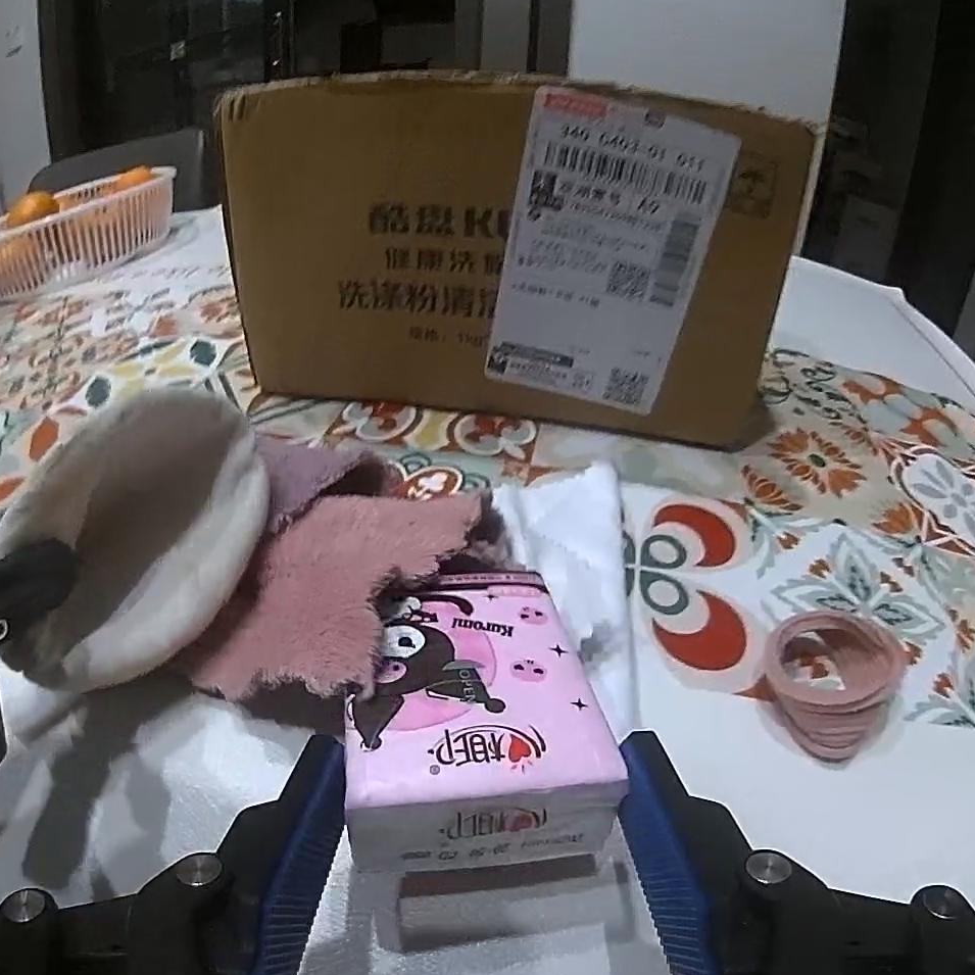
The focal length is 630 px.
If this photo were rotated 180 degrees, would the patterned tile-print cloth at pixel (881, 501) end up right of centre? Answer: no
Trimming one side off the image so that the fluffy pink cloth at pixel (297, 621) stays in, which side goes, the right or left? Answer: right
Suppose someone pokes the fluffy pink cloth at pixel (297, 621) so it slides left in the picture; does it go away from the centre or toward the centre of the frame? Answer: away from the centre
